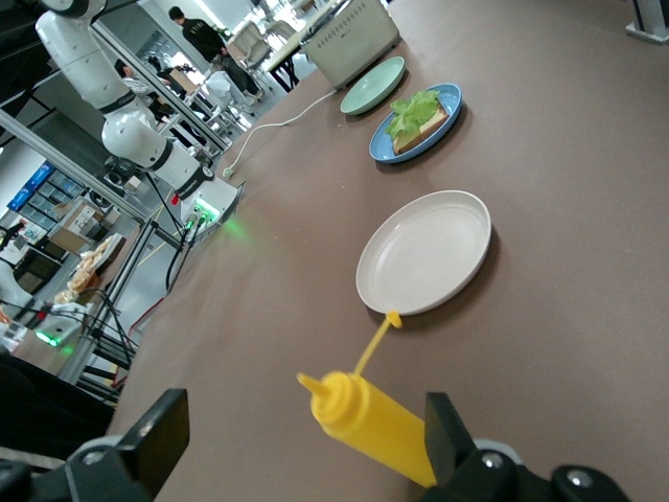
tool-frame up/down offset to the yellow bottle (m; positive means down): +0.06
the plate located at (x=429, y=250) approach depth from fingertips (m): 0.38
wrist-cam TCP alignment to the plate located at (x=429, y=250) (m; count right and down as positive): +0.14, -0.02
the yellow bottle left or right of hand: right
